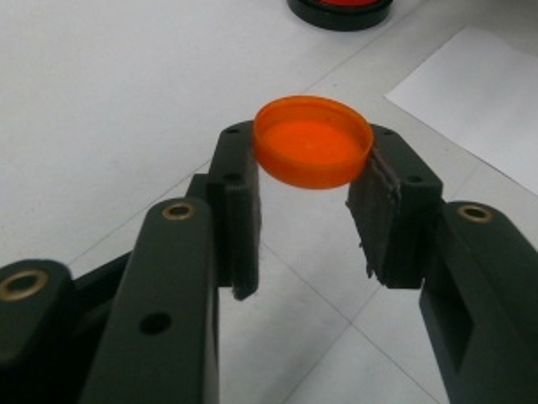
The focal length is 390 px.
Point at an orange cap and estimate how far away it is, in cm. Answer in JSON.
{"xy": [314, 142], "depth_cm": 10.7}
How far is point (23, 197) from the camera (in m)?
0.162
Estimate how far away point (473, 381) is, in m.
0.064
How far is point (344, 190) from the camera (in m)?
0.173
